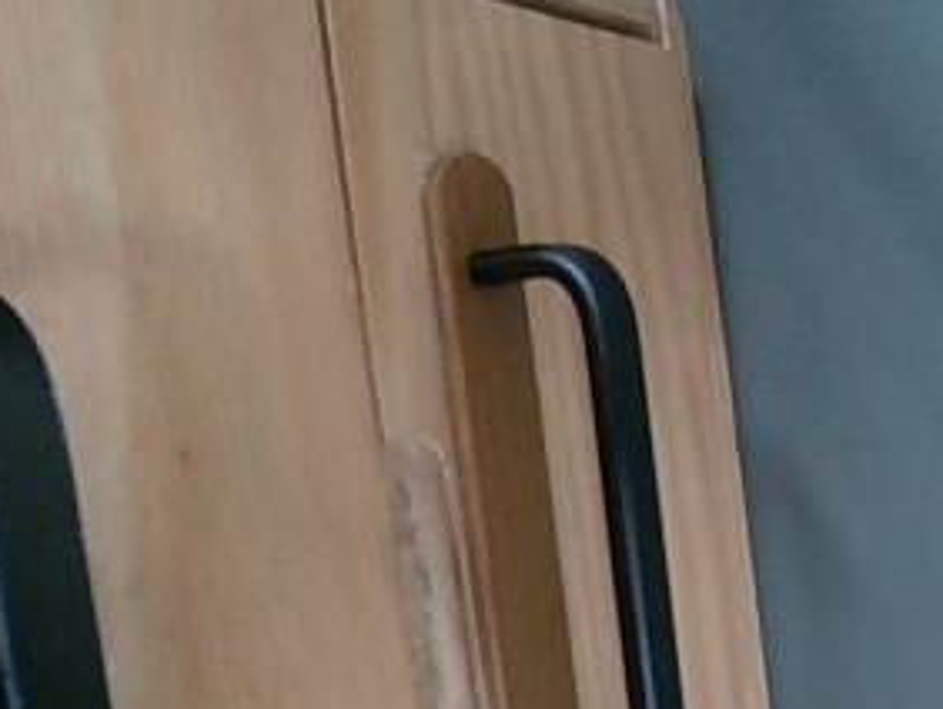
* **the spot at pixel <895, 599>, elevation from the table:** 0 inches
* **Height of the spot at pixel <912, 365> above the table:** 0 inches
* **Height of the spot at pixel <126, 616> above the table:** 9 inches
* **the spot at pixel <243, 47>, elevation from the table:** 8 inches
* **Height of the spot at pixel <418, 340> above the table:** 6 inches
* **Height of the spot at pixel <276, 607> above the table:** 8 inches
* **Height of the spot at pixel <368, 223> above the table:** 7 inches
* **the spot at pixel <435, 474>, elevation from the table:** 6 inches
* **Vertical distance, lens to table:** 14 inches
